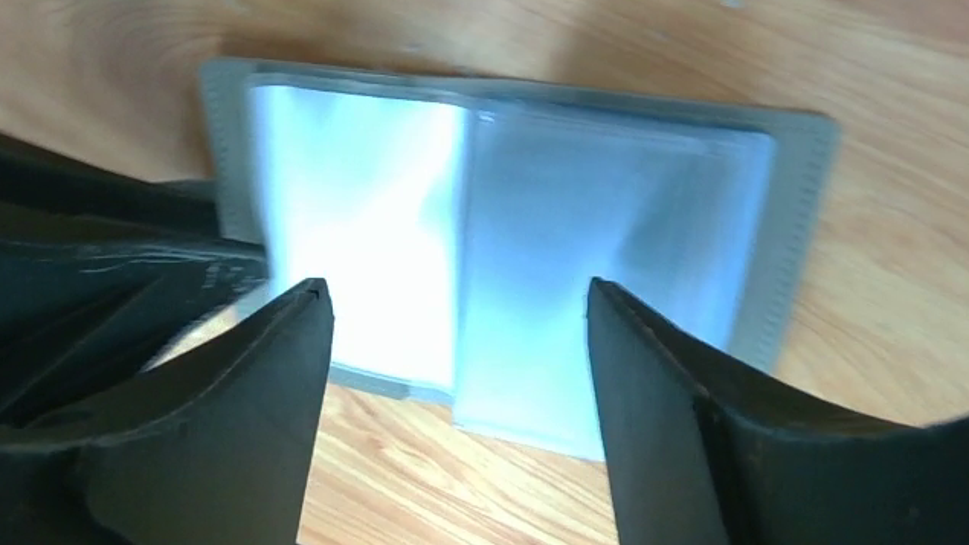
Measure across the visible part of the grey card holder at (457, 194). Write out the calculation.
Actual span ≈ 15.7 cm
Edge pixels: (224, 232), (792, 295)
Apparent span = √((792 - 224)² + (295 - 232)²) = 571 px
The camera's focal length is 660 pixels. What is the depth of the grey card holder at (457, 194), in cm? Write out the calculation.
Depth = focal length · actual span / apparent span = 660 · 15.7 / 571 = 18.1 cm
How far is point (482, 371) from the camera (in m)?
0.183
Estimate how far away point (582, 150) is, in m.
0.152
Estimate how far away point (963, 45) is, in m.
0.134
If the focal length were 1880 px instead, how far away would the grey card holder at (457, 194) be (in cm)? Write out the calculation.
Depth = focal length · actual span / apparent span = 1880 · 15.7 / 571 = 51.7 cm
